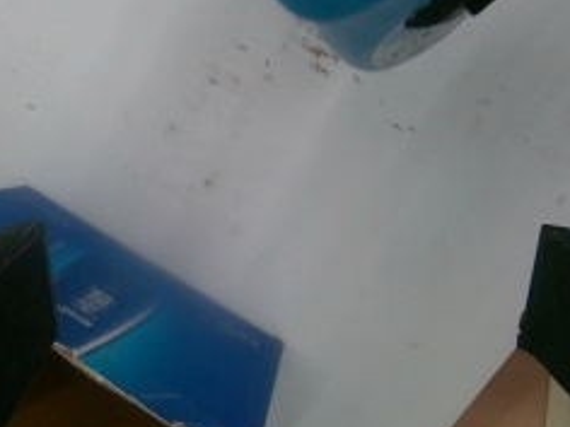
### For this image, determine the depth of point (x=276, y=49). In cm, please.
Point (x=276, y=49) sits about 38.0 centimeters away.

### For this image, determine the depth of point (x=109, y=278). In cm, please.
Point (x=109, y=278) sits about 34.6 centimeters away.

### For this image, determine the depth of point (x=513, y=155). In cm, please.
Point (x=513, y=155) sits about 38.2 centimeters away.

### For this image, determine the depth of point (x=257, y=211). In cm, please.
Point (x=257, y=211) sits about 40.1 centimeters away.

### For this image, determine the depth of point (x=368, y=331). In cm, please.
Point (x=368, y=331) sits about 41.1 centimeters away.

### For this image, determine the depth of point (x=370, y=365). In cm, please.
Point (x=370, y=365) sits about 41.5 centimeters away.

